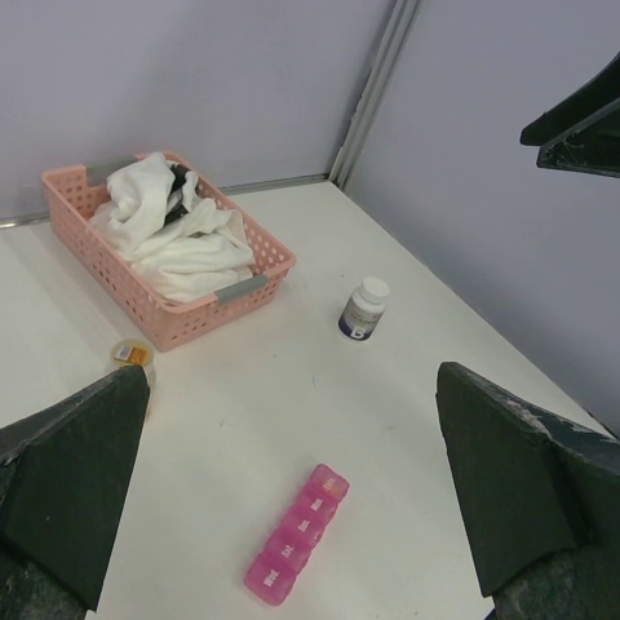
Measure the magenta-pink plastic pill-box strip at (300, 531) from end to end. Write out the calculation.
Real size ≈ 13.8 cm
Edges: (259, 595), (337, 476)
Size in the image = √((337 - 259)² + (595 - 476)²) = 142 px
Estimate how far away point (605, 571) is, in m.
0.068
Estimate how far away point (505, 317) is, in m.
0.882
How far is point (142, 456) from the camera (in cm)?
50.0
